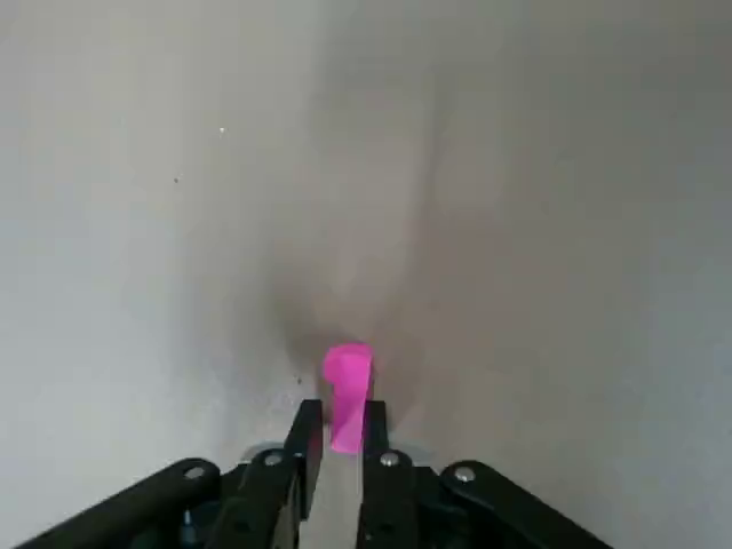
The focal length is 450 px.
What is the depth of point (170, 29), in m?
0.150
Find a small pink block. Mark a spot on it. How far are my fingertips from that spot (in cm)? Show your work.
Where the fingertips would meet: pixel (344, 424), depth ~ 15.6 cm
Small pink block: pixel (347, 366), depth ~ 15.7 cm
Ahead = object depth - fingertip depth = 15.7 - 15.6 = 0.1 cm
Right of the fingertips ~ 0.1 cm
Down from the fingertips ~ -2.0 cm
Straight-line distance = sqrt(ahead**2 + right**2 + down**2) = sqrt(0.1**2 + 0.1**2 + (-2.0)**2) = 2.0 cm
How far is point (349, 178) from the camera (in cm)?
15.4
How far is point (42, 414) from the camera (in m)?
0.179
